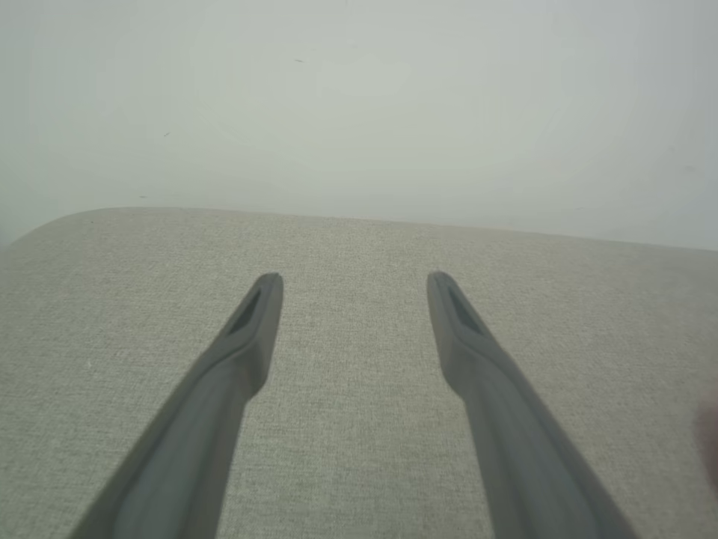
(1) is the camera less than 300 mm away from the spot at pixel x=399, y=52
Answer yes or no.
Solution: no
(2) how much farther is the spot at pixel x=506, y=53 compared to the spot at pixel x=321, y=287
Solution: around 169 mm
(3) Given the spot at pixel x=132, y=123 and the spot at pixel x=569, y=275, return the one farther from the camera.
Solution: the spot at pixel x=132, y=123
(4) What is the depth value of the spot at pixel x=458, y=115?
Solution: around 534 mm
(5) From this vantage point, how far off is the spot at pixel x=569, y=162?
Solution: around 569 mm
